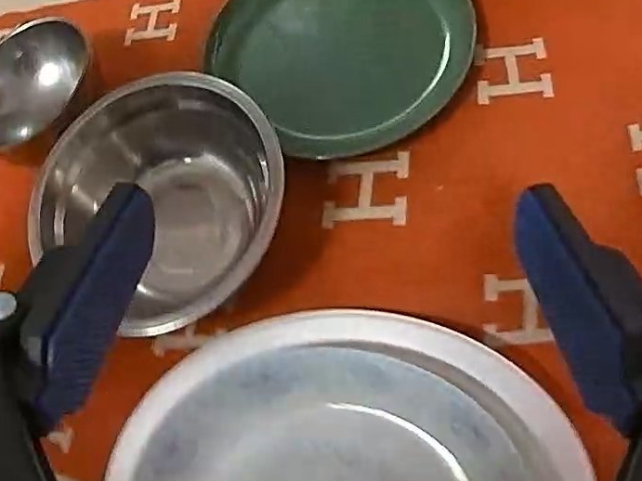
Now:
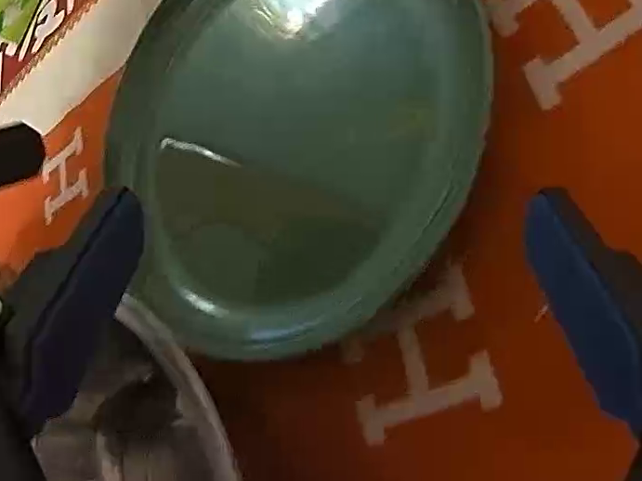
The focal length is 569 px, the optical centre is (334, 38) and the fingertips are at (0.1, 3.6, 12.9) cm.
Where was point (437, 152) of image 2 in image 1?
[419, 98]
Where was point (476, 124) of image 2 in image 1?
[444, 95]
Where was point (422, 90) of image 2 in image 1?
[424, 68]
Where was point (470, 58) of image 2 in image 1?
[457, 66]
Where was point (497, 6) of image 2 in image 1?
[480, 50]
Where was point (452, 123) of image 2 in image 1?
[433, 89]
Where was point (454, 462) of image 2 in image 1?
[368, 248]
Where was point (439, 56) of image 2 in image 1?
[442, 57]
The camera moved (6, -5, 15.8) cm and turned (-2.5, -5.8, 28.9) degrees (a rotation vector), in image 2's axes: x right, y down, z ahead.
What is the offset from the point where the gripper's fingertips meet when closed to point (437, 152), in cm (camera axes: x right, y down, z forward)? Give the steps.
In image 1: (419, 98)
Lens distortion: small
Corrected for the turn = (419, 98) rotated by (2.5, 5.8, -28.9) degrees = (489, 11)
Parallax in y = 11 − 152 = -141 px
Pixels from centre = 11 − 38 = -27 px
Depth = (focal length × move down − pixels from centre × move ahead) ÷ parallax = (569 × (-5) − (-27) × 15.8) ÷ (-141) = (-2845 − (-426.6)) ÷ (-141) = -2418.4 ÷ (-141) = 17.2 cm
Right of the camera = (x − centre x) × depth ÷ focal length = (437 − 334) × 17.2 ÷ 569 = 3.1 cm
Down from the camera = (y − centre y) × depth ÷ focal length = (152 − 38) × 17.2 ÷ 569 = 3.4 cm
Offset = (right, down, depth) − fingertips = (3.1, 3.4, 17.2) − (0.1, 3.6, 12.9) = (3.0, -0.2, 4.3) cm
Is that point where the fingertips would close? no
